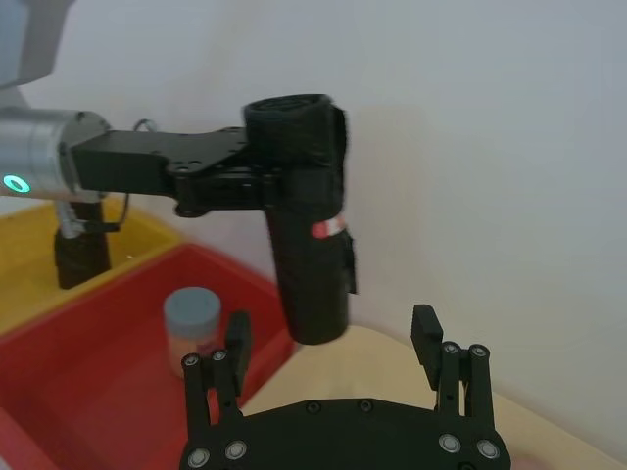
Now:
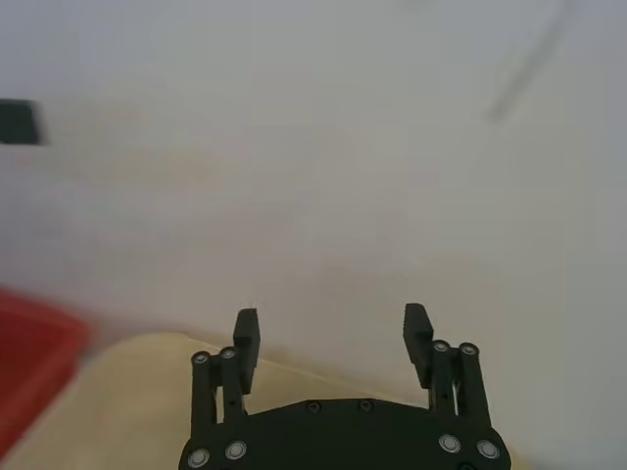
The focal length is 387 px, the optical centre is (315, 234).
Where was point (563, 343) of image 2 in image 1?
out of view
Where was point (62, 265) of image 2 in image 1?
hidden
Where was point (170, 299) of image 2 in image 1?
[368, 299]
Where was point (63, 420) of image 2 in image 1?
[288, 370]
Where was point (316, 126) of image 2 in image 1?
[522, 163]
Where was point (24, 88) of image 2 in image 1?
hidden
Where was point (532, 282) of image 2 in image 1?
out of view
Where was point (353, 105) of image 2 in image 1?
[560, 146]
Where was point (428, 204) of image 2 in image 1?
out of view
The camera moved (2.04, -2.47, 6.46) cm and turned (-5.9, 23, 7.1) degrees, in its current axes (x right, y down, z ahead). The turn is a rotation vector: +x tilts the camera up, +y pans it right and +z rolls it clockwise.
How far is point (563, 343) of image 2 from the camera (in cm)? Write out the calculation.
Match in image 1: out of view, so can't triangulate
Depth by eye ~ 27.2 cm
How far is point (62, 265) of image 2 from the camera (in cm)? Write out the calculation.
Match in image 1: hidden, so can't triangulate
Depth by eye ~ 31.1 cm
